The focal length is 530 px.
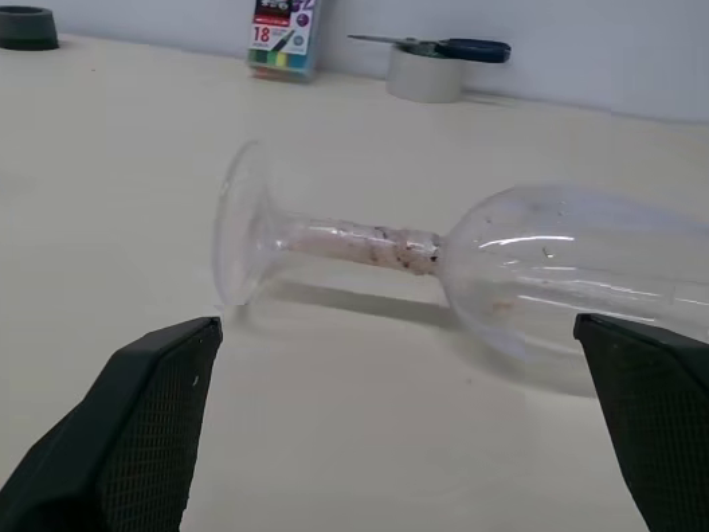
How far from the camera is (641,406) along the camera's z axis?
0.081m

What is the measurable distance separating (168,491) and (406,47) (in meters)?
0.636

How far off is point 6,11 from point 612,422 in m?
0.766

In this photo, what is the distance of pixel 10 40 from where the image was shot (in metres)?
0.593

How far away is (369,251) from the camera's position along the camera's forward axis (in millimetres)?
215

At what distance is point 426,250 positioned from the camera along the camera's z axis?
0.212 m

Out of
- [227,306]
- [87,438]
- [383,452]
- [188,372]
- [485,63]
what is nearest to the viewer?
[87,438]

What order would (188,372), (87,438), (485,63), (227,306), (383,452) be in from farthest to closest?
(485,63) → (227,306) → (383,452) → (188,372) → (87,438)

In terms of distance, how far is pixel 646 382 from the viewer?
0.080 m

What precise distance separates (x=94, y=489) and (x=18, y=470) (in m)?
0.010

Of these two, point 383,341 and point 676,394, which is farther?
point 383,341

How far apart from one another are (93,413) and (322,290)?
0.629ft

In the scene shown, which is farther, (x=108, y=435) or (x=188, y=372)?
(x=188, y=372)

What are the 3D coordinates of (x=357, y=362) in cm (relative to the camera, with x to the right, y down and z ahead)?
(0.1, 3.9, 21.5)

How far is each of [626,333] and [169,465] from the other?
0.245ft

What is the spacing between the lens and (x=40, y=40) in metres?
0.610

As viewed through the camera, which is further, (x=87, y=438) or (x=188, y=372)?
(x=188, y=372)

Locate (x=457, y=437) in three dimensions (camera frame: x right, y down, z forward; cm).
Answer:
(3.6, 6.1, 18.6)

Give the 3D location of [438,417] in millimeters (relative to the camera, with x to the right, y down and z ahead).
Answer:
(31, 56, 194)

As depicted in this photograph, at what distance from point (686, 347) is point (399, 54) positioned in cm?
58.6

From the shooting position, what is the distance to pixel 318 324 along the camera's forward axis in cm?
23.3

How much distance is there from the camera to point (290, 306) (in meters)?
0.242

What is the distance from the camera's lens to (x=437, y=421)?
0.193 meters
